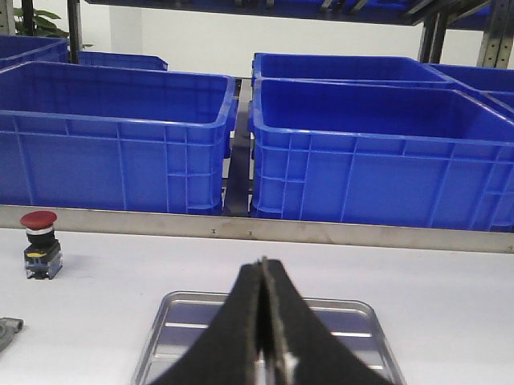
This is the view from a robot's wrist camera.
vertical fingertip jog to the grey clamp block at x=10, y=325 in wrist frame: 18.9 centimeters down
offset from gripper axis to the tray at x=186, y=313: 7.6 centimeters left; 20.8 centimeters down
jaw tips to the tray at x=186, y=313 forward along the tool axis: 25.2 centimeters
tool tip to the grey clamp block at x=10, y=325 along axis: 21.3 centimeters
